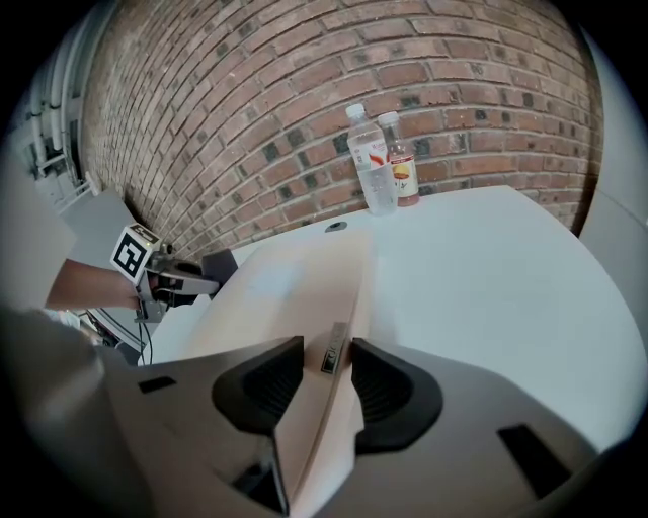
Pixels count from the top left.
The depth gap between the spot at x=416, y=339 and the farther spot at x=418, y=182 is 19.2 centimetres.
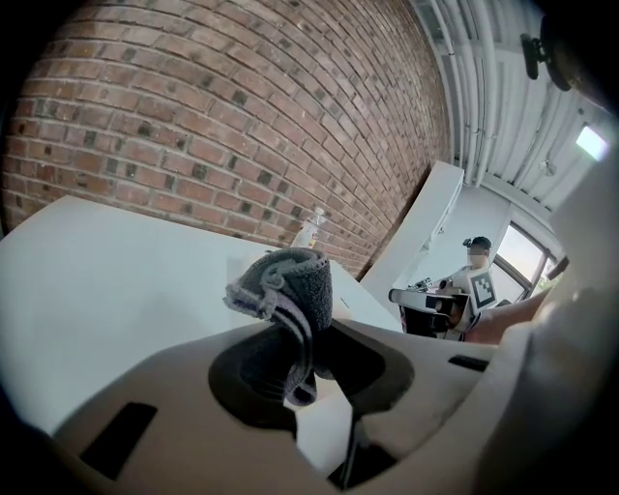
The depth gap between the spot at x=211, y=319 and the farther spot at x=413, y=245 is 81.5 centimetres.
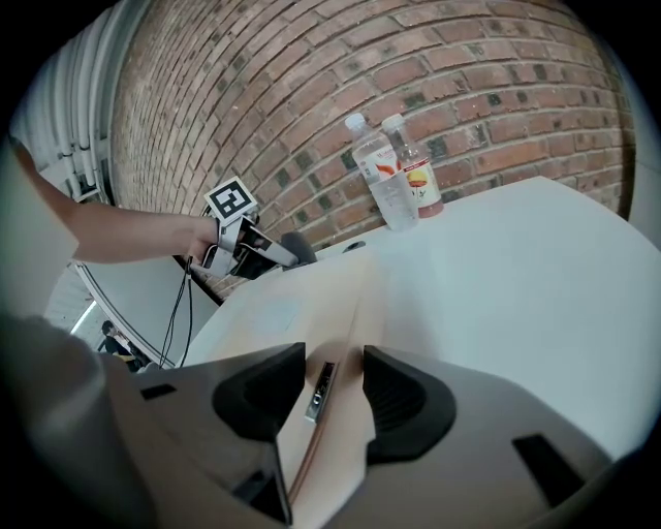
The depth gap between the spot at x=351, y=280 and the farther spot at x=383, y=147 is 5.5 centimetres.
